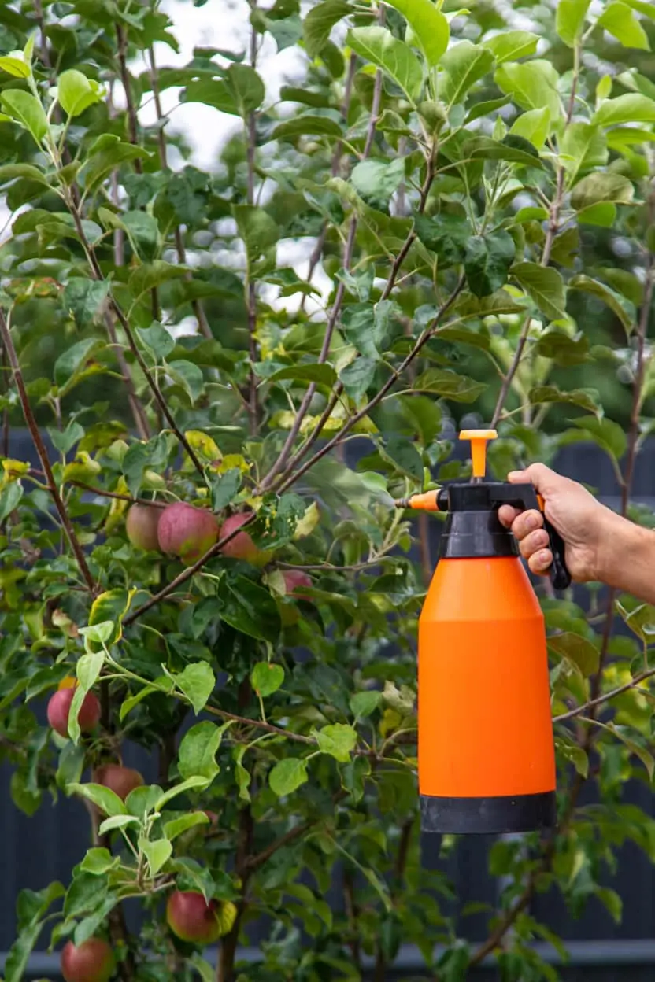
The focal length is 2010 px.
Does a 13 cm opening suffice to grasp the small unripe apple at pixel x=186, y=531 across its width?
Yep.

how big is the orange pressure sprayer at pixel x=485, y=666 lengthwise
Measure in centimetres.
32 cm.

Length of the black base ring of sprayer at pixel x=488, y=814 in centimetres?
11 cm.

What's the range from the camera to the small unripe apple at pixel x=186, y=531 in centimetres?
204 cm.

